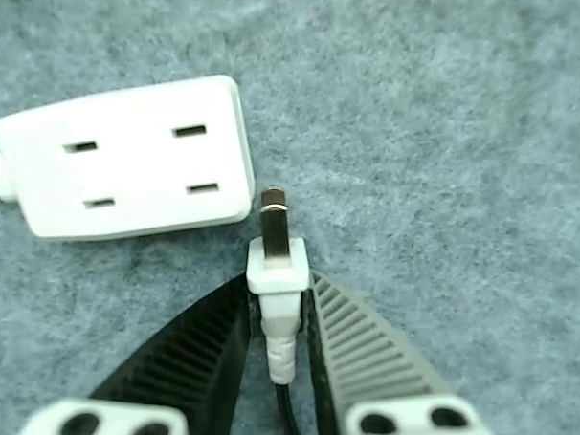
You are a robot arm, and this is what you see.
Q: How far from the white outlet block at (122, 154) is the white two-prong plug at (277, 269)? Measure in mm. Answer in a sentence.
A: The segment joining the white two-prong plug at (277, 269) and the white outlet block at (122, 154) has a length of 46 millimeters.
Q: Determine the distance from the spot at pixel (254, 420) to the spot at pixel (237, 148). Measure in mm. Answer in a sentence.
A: The distance from the spot at pixel (254, 420) to the spot at pixel (237, 148) is 89 millimeters.
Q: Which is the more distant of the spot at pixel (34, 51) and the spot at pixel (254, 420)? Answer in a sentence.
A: Of the spot at pixel (34, 51) and the spot at pixel (254, 420), the one sitting further away is the spot at pixel (254, 420).
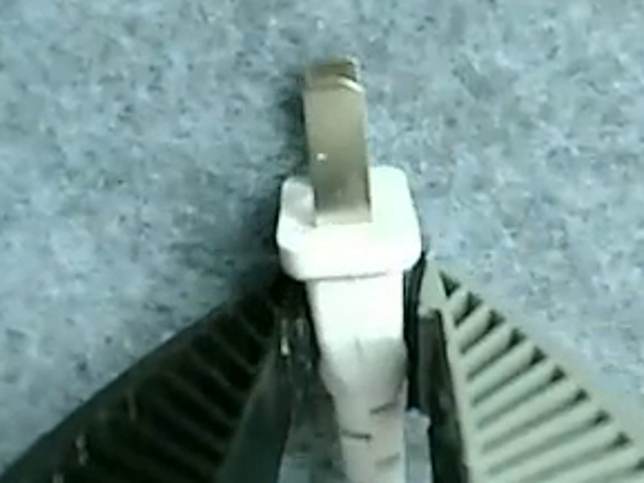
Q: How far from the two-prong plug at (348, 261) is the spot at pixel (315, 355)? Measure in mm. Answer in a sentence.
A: The segment joining the spot at pixel (315, 355) and the two-prong plug at (348, 261) has a length of 20 millimeters.
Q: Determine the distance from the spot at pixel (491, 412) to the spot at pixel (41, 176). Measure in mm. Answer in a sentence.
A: The distance from the spot at pixel (491, 412) to the spot at pixel (41, 176) is 59 millimeters.
